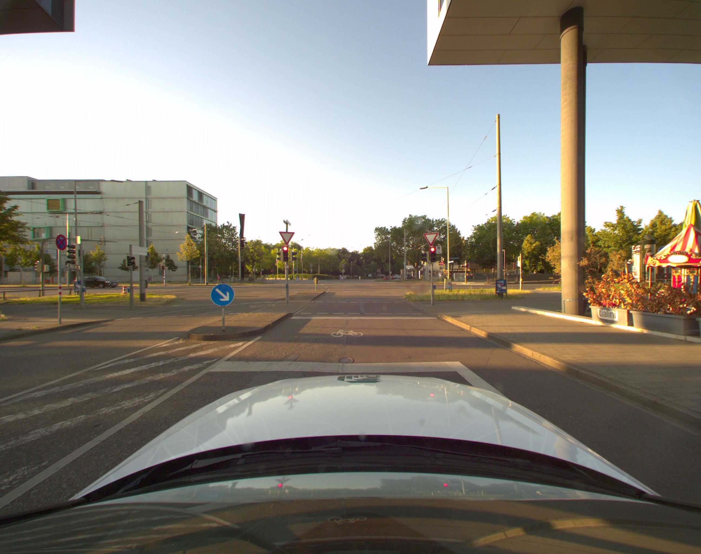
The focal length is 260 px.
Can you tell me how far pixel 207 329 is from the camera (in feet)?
23.7

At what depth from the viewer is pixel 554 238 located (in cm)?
1058

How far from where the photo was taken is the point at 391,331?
749cm

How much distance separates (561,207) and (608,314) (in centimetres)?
422

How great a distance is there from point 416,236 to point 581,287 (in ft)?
183

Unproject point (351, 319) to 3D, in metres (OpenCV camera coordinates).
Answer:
(-0.13, 1.60, 9.57)

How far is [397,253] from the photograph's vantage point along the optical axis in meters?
74.4

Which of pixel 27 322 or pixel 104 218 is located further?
pixel 104 218

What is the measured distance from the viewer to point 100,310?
46.3ft

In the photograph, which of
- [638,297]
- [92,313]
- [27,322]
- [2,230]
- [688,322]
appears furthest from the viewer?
[2,230]

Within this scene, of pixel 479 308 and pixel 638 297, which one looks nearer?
pixel 638 297

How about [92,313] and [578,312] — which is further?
[92,313]

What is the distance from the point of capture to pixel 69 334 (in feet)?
26.2

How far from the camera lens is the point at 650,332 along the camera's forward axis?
243 inches

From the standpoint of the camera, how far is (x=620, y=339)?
568 cm

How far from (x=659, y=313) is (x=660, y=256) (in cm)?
279

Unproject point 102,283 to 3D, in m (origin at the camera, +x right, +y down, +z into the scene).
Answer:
(-32.23, 0.99, 33.38)

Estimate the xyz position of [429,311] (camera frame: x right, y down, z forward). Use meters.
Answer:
(3.44, 1.64, 12.12)

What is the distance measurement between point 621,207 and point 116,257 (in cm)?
9681

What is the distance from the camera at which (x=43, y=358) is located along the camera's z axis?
17.8 ft

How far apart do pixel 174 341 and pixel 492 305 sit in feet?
42.8

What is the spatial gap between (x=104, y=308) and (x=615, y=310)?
22018 mm

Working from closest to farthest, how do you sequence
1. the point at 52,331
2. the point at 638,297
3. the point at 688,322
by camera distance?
the point at 688,322
the point at 638,297
the point at 52,331
